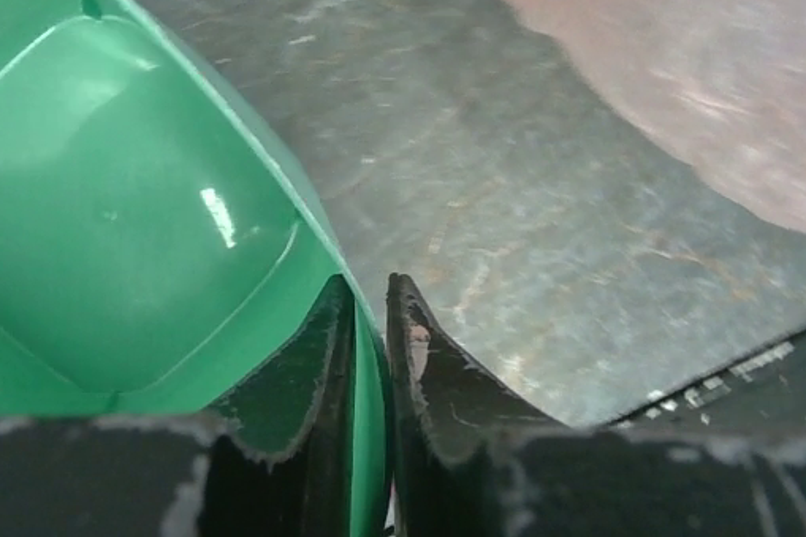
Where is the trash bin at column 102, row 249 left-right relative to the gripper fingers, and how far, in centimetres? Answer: left: 11.3 cm
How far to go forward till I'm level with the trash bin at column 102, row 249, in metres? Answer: approximately 0.085 m
